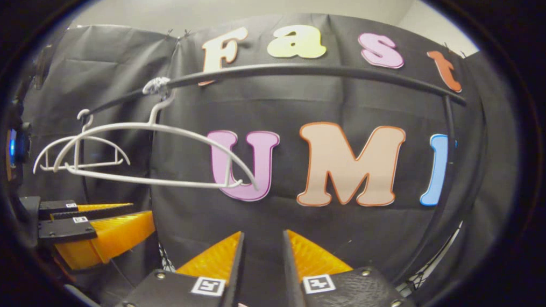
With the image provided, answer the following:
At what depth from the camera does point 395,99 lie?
18.93 inches

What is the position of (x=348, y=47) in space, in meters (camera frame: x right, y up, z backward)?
(0.326, 0.514, -0.544)

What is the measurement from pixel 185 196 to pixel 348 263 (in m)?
0.798

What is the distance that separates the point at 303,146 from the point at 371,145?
233mm

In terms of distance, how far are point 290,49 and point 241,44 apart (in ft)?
0.855

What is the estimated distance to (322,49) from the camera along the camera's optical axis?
22.22 inches

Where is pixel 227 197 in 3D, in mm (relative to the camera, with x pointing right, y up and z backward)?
(-183, -204, -662)

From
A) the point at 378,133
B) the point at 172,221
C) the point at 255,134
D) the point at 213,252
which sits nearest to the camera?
the point at 213,252

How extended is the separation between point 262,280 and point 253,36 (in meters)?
1.329

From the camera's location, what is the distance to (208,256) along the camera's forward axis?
0.096 m

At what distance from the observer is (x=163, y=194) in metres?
0.730

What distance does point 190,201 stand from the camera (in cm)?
69.7

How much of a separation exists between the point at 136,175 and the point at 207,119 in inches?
18.90

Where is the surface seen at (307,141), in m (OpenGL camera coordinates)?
(0.110, 0.043, -0.538)

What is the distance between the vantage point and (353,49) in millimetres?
539

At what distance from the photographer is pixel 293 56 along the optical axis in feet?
1.963

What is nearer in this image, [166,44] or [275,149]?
[275,149]

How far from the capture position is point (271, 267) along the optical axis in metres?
0.584

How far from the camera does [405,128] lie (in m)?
0.463

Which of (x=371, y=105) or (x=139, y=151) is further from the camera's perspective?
(x=139, y=151)

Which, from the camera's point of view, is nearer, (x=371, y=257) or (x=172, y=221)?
(x=371, y=257)

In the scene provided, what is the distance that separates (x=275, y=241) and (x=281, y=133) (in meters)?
0.472

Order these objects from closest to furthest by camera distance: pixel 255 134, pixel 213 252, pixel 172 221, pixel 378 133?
pixel 213 252 < pixel 378 133 < pixel 255 134 < pixel 172 221
